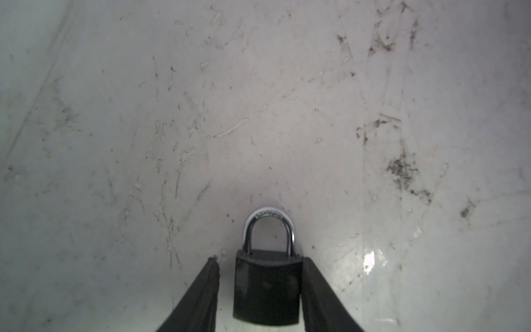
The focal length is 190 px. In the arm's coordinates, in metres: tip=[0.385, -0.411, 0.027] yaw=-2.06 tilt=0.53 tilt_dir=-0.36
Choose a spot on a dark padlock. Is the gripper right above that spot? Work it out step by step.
Dark padlock: pixel (268, 271)
Going straight down, the gripper lands at: (259, 271)
Error right in the image ~ 0.004 m
Error up in the image ~ 0.005 m
Image right, in the arm's axes = (cos(yaw), sin(yaw)) = (cos(-2.06), sin(-2.06)) = (-0.470, -0.883)
Image up, in the arm's axes = (-sin(yaw), cos(yaw)) = (0.883, -0.470)
Move = error right * image right + error up * image up = 0.004 * (-0.470, -0.883) + 0.005 * (0.883, -0.470) = (0.003, -0.006) m
Goal = tip + move = (0.385, -0.411) + (0.003, -0.006) = (0.388, -0.417) m
Distance to move = sqrt(0.003**2 + (-0.006)**2) = 0.007 m
Lined up (within 0.02 m)? 0.007 < 0.02, so yes
